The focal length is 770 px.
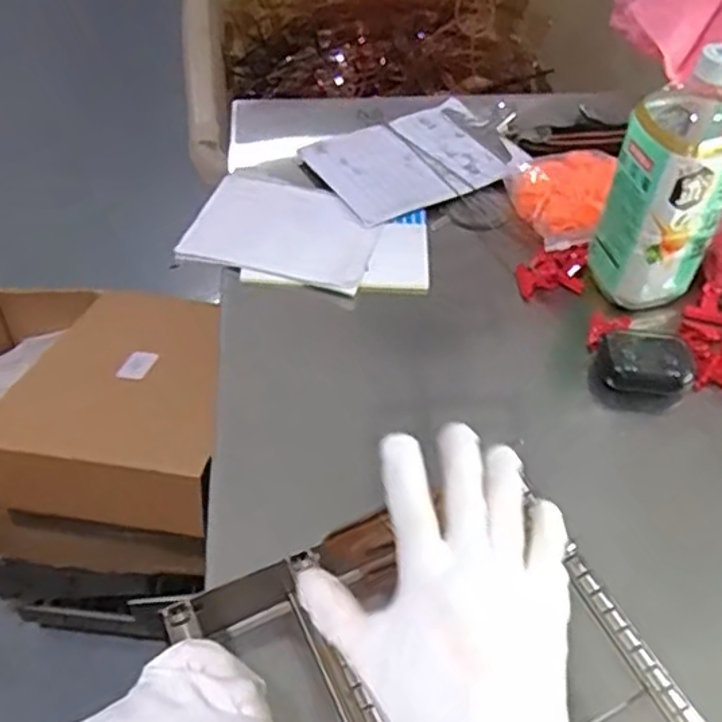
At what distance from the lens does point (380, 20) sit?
1.470m

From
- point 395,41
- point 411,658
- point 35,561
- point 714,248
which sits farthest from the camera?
point 395,41

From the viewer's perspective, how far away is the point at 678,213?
1.982ft

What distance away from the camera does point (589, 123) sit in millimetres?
845

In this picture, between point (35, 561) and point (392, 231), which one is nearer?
point (392, 231)

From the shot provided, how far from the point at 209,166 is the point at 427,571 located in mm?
733

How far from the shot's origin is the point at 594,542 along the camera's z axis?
751 mm

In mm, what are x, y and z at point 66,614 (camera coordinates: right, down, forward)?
(-474, 409, 1237)

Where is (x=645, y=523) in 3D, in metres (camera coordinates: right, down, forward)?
(0.274, 0.156, 0.738)

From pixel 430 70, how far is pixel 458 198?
0.694 m

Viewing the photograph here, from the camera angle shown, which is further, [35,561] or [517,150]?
[35,561]

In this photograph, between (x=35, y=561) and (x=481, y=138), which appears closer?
(x=481, y=138)

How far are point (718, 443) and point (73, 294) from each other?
862 millimetres

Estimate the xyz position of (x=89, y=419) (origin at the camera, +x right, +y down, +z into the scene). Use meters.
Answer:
(-0.300, 0.065, 0.851)

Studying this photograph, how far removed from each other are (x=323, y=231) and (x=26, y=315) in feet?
1.956

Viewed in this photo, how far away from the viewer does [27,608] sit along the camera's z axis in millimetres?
1238

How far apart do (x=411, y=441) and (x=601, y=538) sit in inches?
15.93

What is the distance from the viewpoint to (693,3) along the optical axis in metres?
0.671

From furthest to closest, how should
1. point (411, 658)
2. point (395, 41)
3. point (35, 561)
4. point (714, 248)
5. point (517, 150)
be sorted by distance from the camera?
point (395, 41) → point (35, 561) → point (517, 150) → point (714, 248) → point (411, 658)

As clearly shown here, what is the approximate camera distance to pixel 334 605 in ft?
1.246

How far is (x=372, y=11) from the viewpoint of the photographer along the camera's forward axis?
4.863 feet

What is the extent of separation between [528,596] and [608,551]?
39.7 cm

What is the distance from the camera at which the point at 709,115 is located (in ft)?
1.997
